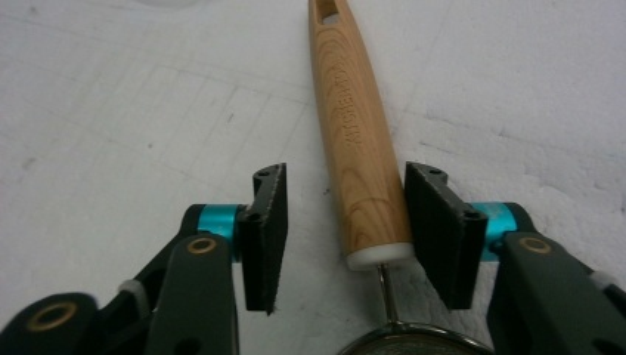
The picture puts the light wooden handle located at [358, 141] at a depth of 4.2 inches.
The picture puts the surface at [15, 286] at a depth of 6.0 inches.
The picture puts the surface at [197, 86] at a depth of 6.3 inches.
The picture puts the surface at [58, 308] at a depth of 2.1 inches.
